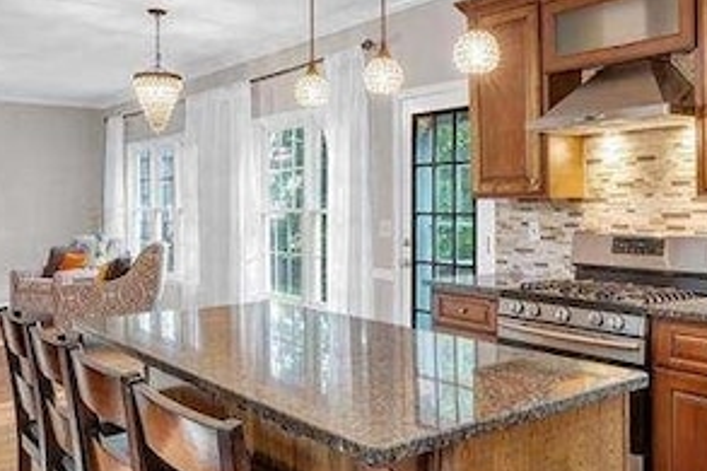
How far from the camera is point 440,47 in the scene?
15.4 ft

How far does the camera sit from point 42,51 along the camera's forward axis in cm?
678

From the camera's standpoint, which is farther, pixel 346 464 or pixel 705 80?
pixel 705 80

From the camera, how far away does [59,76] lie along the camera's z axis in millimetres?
7988

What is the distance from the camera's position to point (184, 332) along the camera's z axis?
8.16 ft

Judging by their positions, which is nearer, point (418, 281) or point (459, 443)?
point (459, 443)

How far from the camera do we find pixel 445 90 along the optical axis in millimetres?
4624

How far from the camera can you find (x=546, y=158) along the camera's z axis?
12.5 feet

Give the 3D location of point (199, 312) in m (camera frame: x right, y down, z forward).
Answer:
(-0.55, 0.27, 2.85)

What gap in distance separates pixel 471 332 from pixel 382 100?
6.29 ft

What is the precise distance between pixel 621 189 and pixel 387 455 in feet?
9.19

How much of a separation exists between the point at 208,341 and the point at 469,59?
1.25m

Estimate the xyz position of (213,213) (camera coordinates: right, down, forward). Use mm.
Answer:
(-1246, -203, 7118)

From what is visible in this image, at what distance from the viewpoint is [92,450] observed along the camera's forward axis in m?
1.90

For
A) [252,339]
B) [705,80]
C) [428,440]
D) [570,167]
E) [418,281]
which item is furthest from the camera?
[418,281]

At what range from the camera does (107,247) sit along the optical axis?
28.6 feet

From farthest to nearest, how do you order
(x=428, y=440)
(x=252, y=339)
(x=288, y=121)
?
(x=288, y=121)
(x=252, y=339)
(x=428, y=440)

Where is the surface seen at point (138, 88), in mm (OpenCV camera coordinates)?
(-1330, -922, 4921)

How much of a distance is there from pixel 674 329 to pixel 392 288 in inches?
93.8

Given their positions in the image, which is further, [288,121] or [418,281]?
[288,121]

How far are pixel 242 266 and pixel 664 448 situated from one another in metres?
4.29

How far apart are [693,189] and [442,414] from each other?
7.81ft

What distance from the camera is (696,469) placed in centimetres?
289
